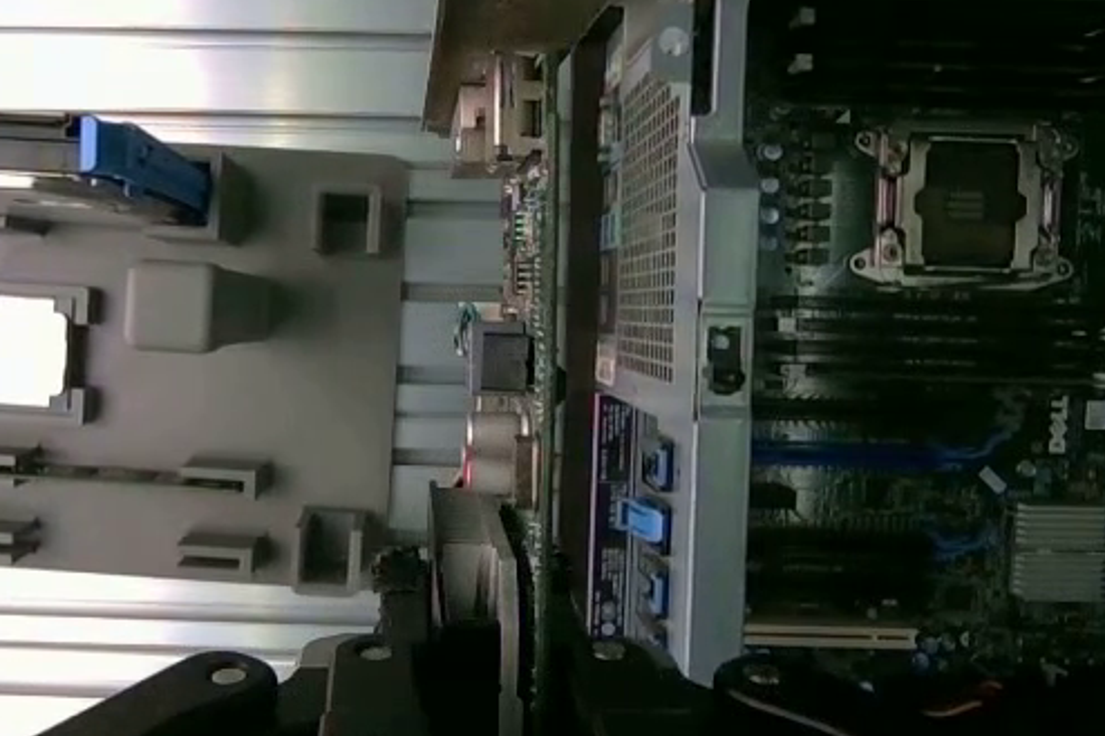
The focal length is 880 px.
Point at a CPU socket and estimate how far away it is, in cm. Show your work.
Position in the image: (967, 189)
Endpoints: (874, 203), (1058, 207)
Span in the image = sqrt((1058 - 874)**2 + (207 - 203)**2) = 184 px
Physical span ~ 8.4 cm
Distance from the camera = focal length * physical span / span in the image = 880 * 8.4 / 184 = 40.2 cm
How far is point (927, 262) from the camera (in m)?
0.40
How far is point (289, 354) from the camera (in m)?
0.42
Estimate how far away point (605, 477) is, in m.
0.41
